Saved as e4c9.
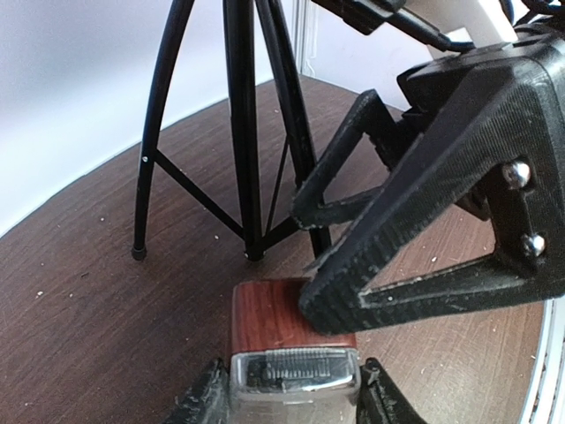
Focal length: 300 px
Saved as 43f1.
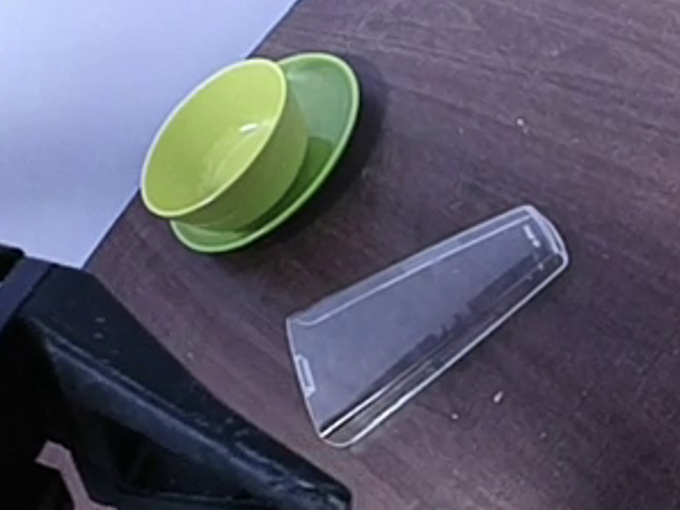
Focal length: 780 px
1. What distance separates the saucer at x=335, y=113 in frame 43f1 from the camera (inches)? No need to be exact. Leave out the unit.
18
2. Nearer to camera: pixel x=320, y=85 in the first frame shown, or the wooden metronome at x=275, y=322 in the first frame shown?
wooden metronome at x=275, y=322 in the first frame shown
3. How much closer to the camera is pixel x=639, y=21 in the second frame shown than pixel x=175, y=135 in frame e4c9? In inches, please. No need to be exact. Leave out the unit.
5
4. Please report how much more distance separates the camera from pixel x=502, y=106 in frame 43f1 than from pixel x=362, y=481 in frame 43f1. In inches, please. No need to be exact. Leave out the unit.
3
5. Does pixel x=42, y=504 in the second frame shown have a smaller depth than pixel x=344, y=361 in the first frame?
No
